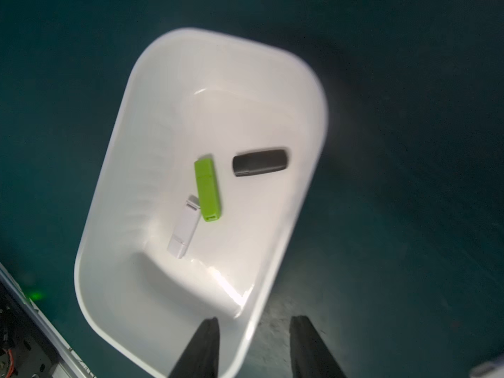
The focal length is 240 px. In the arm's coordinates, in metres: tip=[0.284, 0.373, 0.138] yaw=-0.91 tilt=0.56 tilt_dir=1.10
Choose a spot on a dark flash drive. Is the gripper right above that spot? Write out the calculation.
Dark flash drive: at (262, 162)
Spot straight below the gripper: (275, 287)
Offset right in the image: about -0.020 m
Offset up in the image: about 0.089 m
Image right, in the arm's axes = (cos(yaw), sin(yaw)) = (cos(-0.91), sin(-0.91)) = (0.614, -0.790)
Image up, in the arm's axes = (-sin(yaw), cos(yaw)) = (0.790, 0.614)
Move = offset right * image right + offset up * image up = -0.020 * (0.614, -0.790) + 0.089 * (0.790, 0.614) = (0.058, 0.070) m
Goal = tip + move = (0.284, 0.373) + (0.058, 0.070) = (0.342, 0.443) m
Length of the move = sqrt(0.058^2 + 0.070^2) = 0.091 m
Lined up (within 0.02 m)? 0.091 >= 0.02, so no
